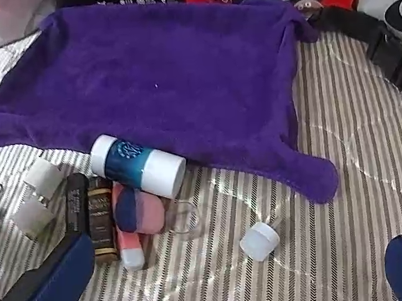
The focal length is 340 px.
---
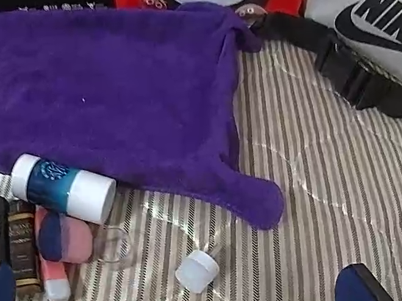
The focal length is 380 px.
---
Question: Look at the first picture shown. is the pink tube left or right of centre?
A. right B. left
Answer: B. left

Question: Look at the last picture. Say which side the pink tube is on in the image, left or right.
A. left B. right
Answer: A. left

